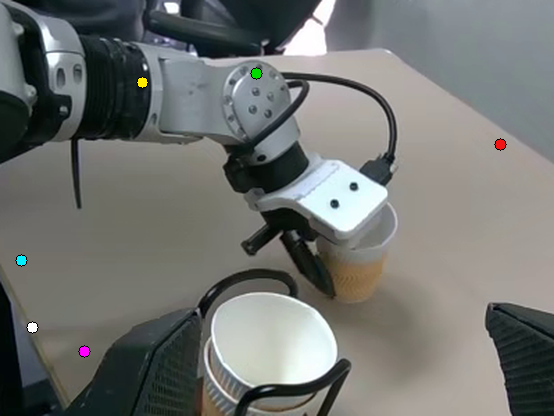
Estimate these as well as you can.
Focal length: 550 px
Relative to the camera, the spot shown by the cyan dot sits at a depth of 0.466 meters.
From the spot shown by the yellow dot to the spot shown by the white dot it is 0.215 meters.
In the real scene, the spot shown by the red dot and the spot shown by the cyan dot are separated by 0.687 meters, point to point.
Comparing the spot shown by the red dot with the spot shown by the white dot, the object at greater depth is the spot shown by the red dot.
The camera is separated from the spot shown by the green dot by 0.376 meters.
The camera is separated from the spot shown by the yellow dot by 0.337 meters.
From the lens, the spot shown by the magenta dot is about 0.413 meters away.
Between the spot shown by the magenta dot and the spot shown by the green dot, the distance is 0.241 meters.
